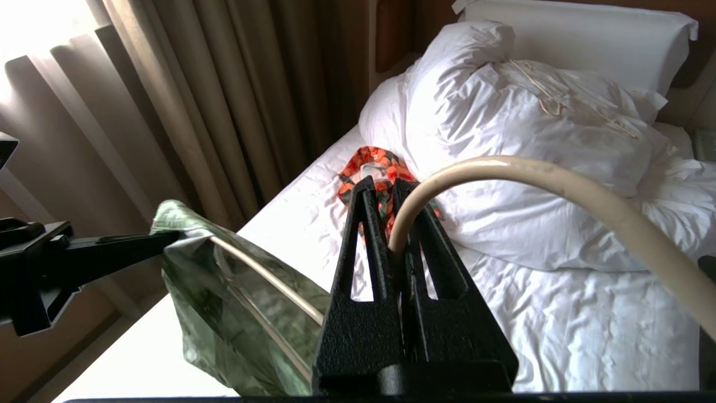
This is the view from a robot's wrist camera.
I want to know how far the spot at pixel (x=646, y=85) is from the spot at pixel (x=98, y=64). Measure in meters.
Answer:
~1.94 m.
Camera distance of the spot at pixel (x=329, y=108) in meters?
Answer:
~2.18 m.
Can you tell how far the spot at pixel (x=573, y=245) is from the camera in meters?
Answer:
~0.88 m.
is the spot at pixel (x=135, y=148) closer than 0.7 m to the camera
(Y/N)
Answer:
N.
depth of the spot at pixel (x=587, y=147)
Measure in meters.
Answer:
~0.89 m.
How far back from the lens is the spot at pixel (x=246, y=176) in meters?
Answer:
~1.86 m.
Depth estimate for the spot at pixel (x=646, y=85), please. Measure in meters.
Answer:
~1.13 m.
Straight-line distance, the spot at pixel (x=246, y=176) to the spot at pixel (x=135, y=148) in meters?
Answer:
~0.51 m.
